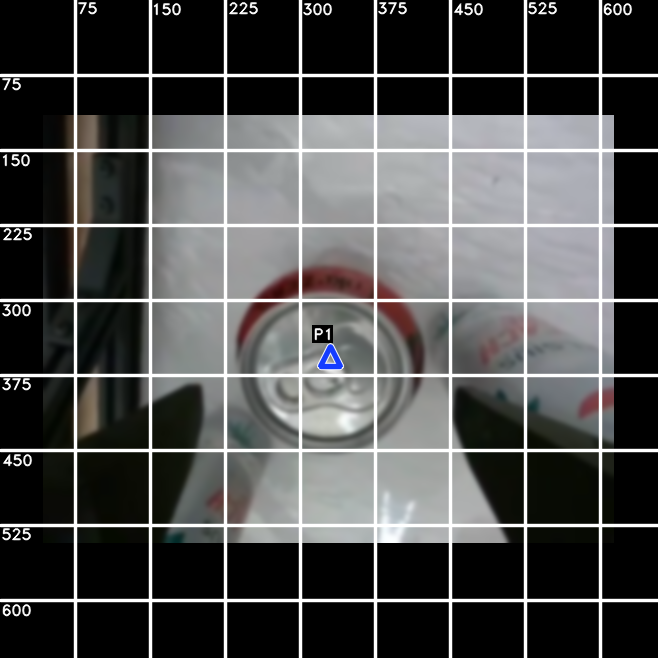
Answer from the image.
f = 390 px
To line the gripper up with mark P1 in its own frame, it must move 0.4 inches up.
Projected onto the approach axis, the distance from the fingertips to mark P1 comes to 0.3 inches.
